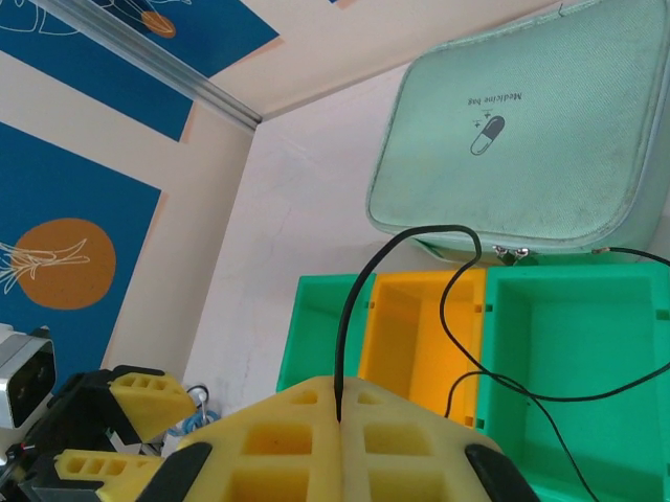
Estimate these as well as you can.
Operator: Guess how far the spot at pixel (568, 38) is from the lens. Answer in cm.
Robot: Approximately 34.3 centimetres
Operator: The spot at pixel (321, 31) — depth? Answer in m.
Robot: Approximately 0.640 metres
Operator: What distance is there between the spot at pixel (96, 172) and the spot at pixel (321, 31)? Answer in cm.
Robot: Approximately 47.0 centimetres
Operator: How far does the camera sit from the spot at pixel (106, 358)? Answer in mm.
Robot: Approximately 757 millimetres
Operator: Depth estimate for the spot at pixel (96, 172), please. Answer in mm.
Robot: Approximately 743 millimetres
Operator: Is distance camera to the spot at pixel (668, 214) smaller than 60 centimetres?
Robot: Yes
